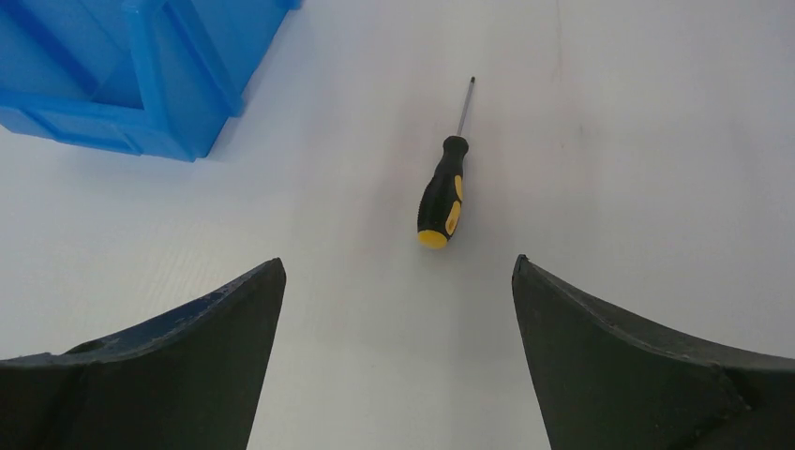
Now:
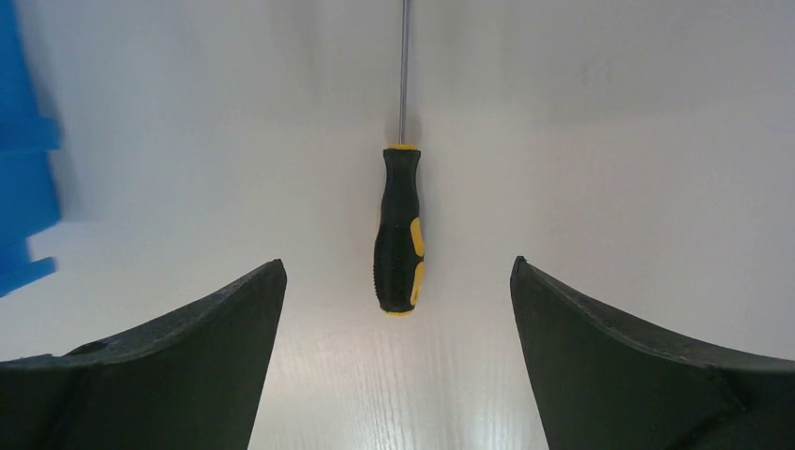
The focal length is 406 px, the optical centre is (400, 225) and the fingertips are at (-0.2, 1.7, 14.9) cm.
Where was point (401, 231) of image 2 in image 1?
[448, 178]
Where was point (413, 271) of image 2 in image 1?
[451, 205]
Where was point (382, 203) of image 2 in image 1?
[437, 167]
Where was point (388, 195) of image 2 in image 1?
[442, 163]
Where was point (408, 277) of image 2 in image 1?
[446, 208]
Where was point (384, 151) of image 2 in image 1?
[445, 140]
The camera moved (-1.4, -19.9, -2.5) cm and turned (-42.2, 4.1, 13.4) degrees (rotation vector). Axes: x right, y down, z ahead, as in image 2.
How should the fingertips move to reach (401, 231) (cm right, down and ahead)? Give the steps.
Same point in image 1: (448, 178)
Lens distortion: small
Without the rotation = (448, 178) rotated by (42.2, -4.1, -13.4) degrees = (367, -247)
Disparity in y = -247 - 231 = -478 px
Pixels from centre = -247 - 225 = -472 px
Depth = (focal length × move down - pixels from centre × move ahead) / disparity = (406 × (-19.9) - (-472) × (-2.5)) / (-478) = (-8079.4 - 1180) / (-478) = -9259.4 / (-478) = 19.4 cm
Right of the camera = (x - centre x) × depth / focal length = (401 - 400) × 19.4 / 406 = 0.0 cm
Down from the camera = (y - centre y) × depth / focal length = (231 - 225) × 19.4 / 406 = 0.3 cm
Offset = (right, down, depth) - fingertips = (0.0, 0.3, 19.4) - (-0.2, 1.7, 14.9) = (0.2, -1.4, 4.5) cm
Between the fingers? no
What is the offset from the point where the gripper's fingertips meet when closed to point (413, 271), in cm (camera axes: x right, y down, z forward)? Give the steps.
Same point in image 1: (451, 205)
Lens distortion: small
Without the rotation = (451, 205) rotated by (42.2, -4.1, -13.4) degrees = (381, -191)
Disparity in y = -191 - 271 = -462 px
Pixels from centre = -191 - 225 = -416 px
Depth = (focal length × move down - pixels from centre × move ahead) / disparity = (406 × (-19.9) - (-416) × (-2.5)) / (-462) = (-8079.4 - 1040) / (-462) = -9119.4 / (-462) = 19.7 cm
Right of the camera = (x - centre x) × depth / focal length = (413 - 400) × 19.7 / 406 = 0.6 cm
Down from the camera = (y - centre y) × depth / focal length = (271 - 225) × 19.7 / 406 = 2.2 cm
Offset = (right, down, depth) - fingertips = (0.6, 2.2, 19.7) - (-0.2, 1.7, 14.9) = (0.8, 0.5, 4.8) cm
Between the fingers? no
